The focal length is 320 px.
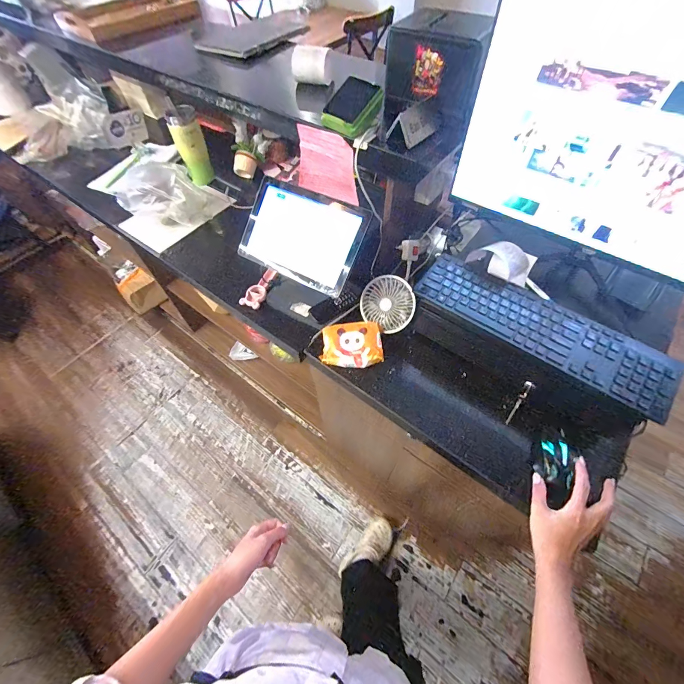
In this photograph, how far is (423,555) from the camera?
1.19 metres

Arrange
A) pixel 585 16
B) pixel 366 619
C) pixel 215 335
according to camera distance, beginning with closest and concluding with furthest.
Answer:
pixel 585 16
pixel 366 619
pixel 215 335

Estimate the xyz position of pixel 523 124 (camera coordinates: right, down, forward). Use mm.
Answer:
(267, -320, 473)

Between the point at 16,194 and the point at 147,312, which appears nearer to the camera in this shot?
the point at 147,312

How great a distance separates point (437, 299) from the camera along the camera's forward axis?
2.022 feet

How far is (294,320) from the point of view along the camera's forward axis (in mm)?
776

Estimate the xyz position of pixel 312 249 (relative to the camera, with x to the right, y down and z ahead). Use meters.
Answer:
(-0.063, -0.200, 0.695)

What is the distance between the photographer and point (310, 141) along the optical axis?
67.9 cm

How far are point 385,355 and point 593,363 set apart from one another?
357 mm

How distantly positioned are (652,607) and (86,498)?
6.667 feet

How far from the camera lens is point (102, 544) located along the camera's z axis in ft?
3.95

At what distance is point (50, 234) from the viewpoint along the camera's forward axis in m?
1.95

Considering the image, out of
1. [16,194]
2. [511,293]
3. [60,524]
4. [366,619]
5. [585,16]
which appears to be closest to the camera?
[585,16]

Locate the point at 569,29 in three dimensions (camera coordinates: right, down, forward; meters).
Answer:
(0.271, -0.372, 0.384)

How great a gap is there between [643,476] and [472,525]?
723 mm

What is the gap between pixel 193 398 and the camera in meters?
1.52

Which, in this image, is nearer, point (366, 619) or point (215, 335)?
point (366, 619)

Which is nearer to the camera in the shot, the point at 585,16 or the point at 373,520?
the point at 585,16

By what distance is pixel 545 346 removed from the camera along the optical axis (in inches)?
21.57

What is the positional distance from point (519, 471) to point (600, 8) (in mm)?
635

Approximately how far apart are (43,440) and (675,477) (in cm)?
270.5

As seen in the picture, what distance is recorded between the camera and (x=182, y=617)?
0.41 metres

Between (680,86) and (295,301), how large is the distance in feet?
2.15
